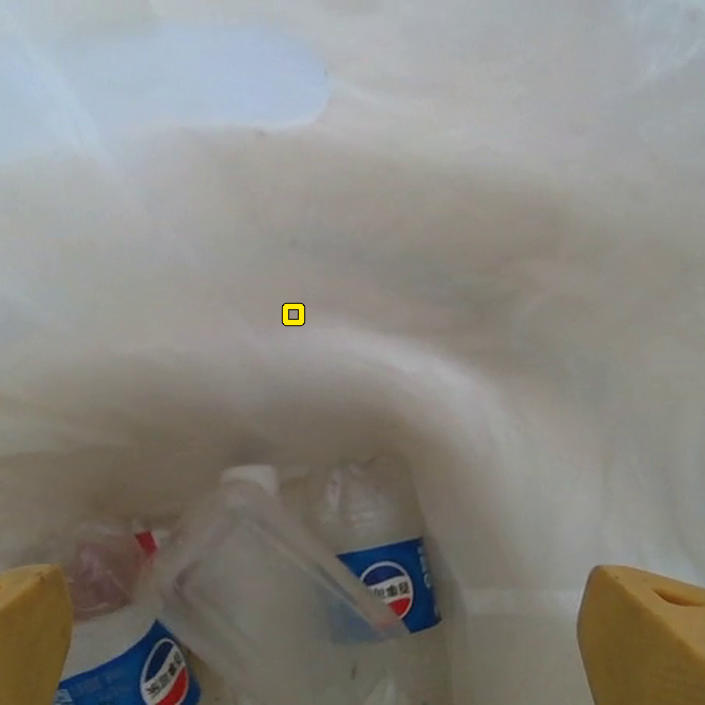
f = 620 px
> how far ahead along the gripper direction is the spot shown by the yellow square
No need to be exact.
13 cm
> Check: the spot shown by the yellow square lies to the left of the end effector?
yes
